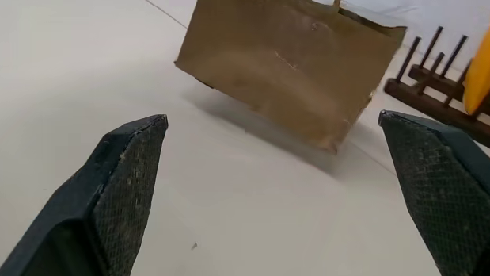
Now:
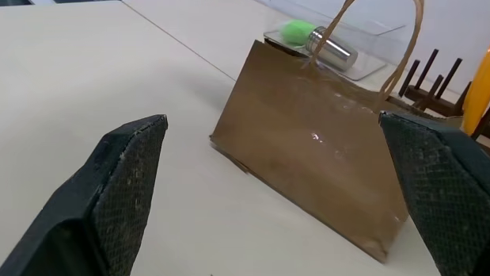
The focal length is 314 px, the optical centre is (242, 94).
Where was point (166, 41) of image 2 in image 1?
[167, 23]
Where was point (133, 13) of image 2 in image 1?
out of view
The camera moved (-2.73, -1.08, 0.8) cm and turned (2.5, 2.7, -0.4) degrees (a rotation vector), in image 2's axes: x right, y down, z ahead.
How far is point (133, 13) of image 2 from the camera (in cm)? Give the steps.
Match in image 1: out of view, so can't triangulate
Depth by eye ≈ 64.1 cm
